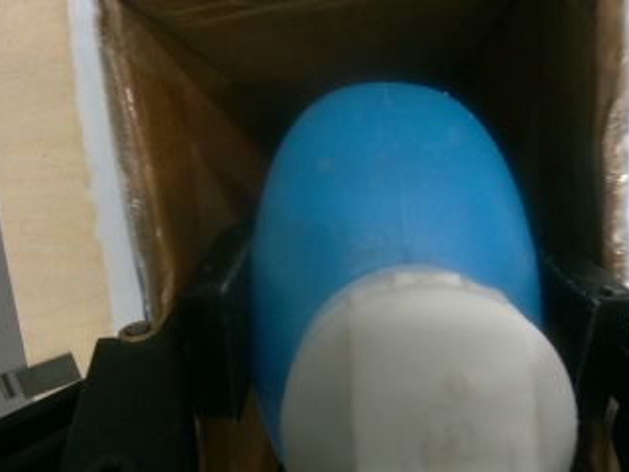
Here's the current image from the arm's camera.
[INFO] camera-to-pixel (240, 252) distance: 9 cm
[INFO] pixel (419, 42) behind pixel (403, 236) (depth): 6 cm
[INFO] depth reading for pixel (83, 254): 30 cm
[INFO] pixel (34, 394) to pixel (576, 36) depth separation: 23 cm
